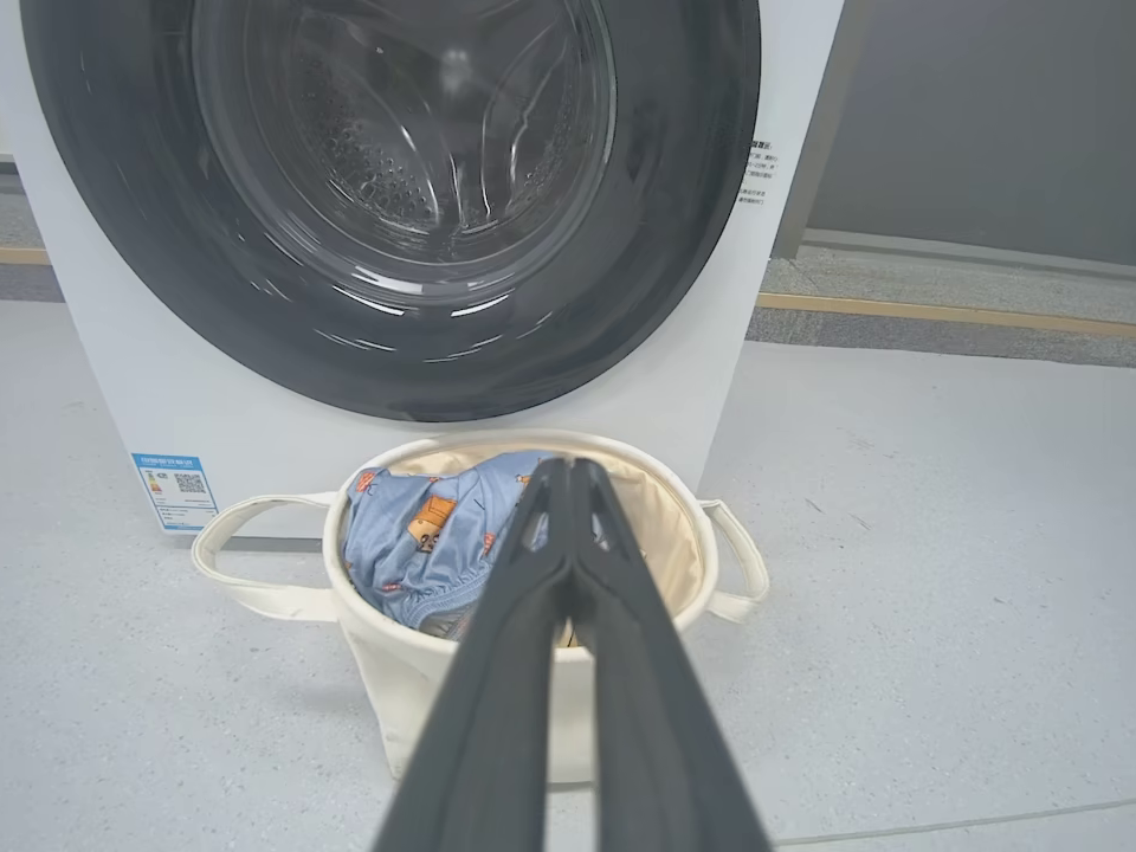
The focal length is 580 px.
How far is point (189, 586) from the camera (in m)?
0.631
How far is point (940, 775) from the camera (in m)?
0.548
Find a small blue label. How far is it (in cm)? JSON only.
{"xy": [172, 475], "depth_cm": 59.7}
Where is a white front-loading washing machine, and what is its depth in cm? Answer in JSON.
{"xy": [408, 208], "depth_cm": 49.3}
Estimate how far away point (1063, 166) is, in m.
1.538
